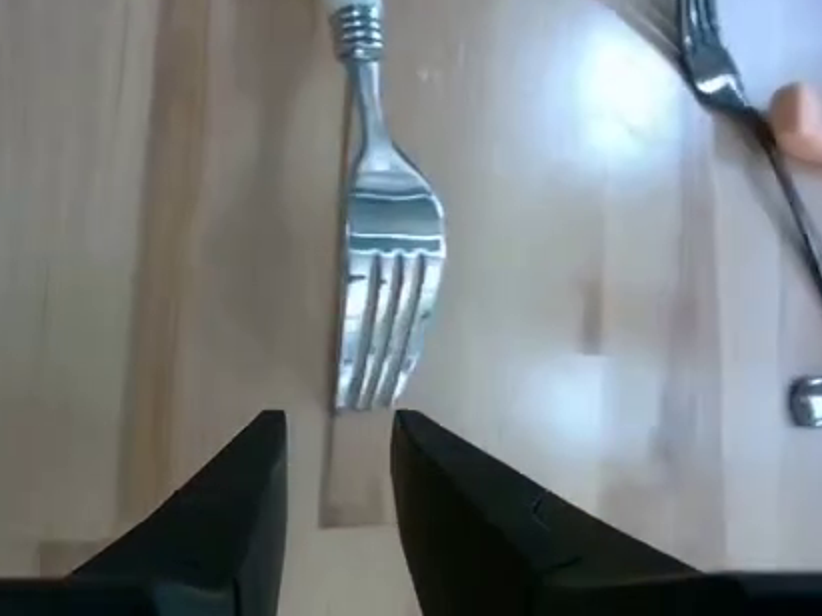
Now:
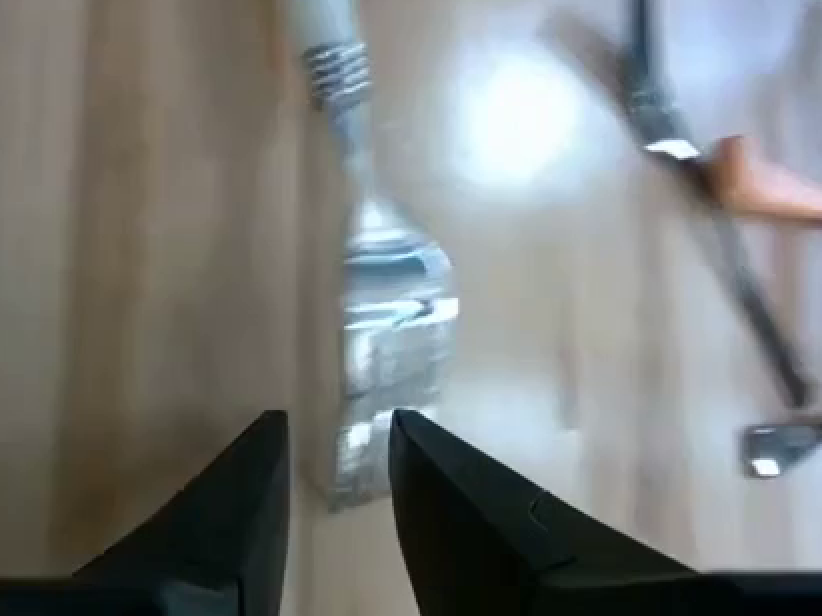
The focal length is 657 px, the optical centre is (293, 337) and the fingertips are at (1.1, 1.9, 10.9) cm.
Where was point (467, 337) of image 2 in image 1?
[488, 266]
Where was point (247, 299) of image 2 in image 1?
[282, 223]
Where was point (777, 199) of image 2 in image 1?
out of view
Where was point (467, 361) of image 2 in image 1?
[487, 287]
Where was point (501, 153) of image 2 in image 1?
[540, 98]
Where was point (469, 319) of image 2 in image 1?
[492, 250]
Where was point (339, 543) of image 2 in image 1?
[357, 431]
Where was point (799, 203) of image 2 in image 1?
out of view
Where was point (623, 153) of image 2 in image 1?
[677, 102]
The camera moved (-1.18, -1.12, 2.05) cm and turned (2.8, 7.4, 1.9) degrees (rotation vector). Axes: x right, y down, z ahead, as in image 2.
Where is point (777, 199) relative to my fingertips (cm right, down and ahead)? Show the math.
In image 1: out of view, so can't triangulate
Depth by eye ≈ 23.1 cm
Right of the camera ≈ 17.3 cm
Down from the camera ≈ -4.9 cm
From the fingertips = (right, down, depth) - fingertips = (17.3, -4.9, 23.1) - (1.1, 1.9, 10.9) = (16.2, -6.8, 12.2) cm
Would the fingertips close on that exact spot? no
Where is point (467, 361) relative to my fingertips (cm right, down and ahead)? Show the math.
In image 1: (487, 287)
Lens distortion: small
Corrected for the turn = (487, 287) rotated by (-2.8, -7.4, -1.9) degrees = (396, 315)
Shift in x = 396 - 467 = -71 px
Pixels from centre = 396 - 293 = 103 px
Depth = (focal length × move right - pixels from centre × move ahead) / shift = (657 × (-1.18) - 103 × 2.05) / (-71) = (-775.26 - 211.15) / (-71) = -986.41 / (-71) = 13.9 cm
Right of the camera = (x - centre x) × depth / focal length = (467 - 293) × 13.9 / 657 = 3.7 cm
Down from the camera = (y - centre y) × depth / focal length = (361 - 337) × 13.9 / 657 = 0.5 cm
From the fingertips = (right, down, depth) - fingertips = (3.7, 0.5, 13.9) - (1.1, 1.9, 10.9) = (2.6, -1.4, 3.0) cm
Would the fingertips close on that exact spot? no
